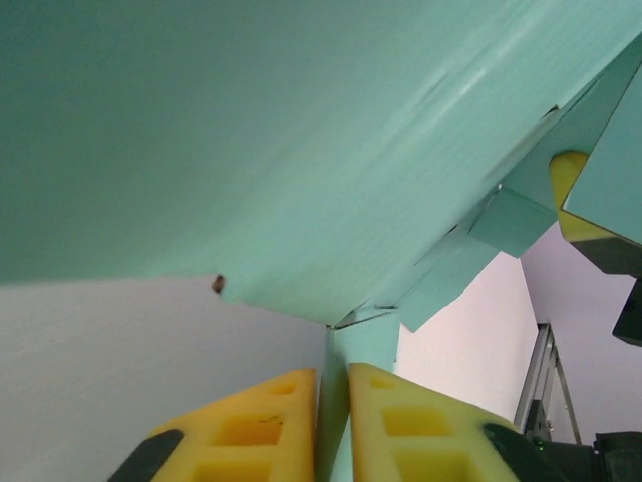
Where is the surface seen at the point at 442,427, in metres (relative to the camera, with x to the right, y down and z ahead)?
(0.021, 0.031, 0.065)

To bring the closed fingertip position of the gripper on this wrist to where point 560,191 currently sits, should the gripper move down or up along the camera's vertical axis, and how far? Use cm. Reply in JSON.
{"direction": "up", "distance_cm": 5.5}

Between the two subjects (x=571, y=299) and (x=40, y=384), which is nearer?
(x=40, y=384)

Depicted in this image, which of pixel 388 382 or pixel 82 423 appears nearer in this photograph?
pixel 388 382

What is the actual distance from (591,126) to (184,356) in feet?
0.559

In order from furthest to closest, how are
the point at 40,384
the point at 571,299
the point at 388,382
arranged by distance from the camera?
the point at 571,299
the point at 40,384
the point at 388,382

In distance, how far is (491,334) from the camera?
0.500 m

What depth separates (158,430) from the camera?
6.6 centimetres

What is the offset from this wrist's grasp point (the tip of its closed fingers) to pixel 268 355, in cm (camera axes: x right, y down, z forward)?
(-2.5, 1.9, 9.0)

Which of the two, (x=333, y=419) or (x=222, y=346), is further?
(x=222, y=346)

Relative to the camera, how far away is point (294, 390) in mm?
78

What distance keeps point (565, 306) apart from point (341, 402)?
0.751m

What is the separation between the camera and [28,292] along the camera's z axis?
0.366ft

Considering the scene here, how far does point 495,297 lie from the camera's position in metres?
0.545

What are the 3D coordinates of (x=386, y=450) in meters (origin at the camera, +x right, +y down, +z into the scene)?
(0.010, 0.031, 0.058)

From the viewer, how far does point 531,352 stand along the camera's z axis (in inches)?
26.32

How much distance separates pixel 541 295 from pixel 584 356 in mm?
123

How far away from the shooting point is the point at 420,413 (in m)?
0.070

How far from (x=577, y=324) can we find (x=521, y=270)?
0.420ft

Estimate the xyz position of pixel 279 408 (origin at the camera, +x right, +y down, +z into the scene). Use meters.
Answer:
(-0.007, 0.030, 0.071)

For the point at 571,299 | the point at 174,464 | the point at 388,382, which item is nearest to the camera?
the point at 174,464

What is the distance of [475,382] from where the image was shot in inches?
16.61

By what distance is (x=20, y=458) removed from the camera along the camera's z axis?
10.4 centimetres

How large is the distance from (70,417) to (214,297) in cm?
6.4

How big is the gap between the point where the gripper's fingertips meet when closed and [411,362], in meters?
0.228

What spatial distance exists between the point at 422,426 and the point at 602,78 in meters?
0.119

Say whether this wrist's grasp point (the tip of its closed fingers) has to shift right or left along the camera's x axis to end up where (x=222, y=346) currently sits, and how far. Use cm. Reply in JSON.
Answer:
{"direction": "left", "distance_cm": 4.2}
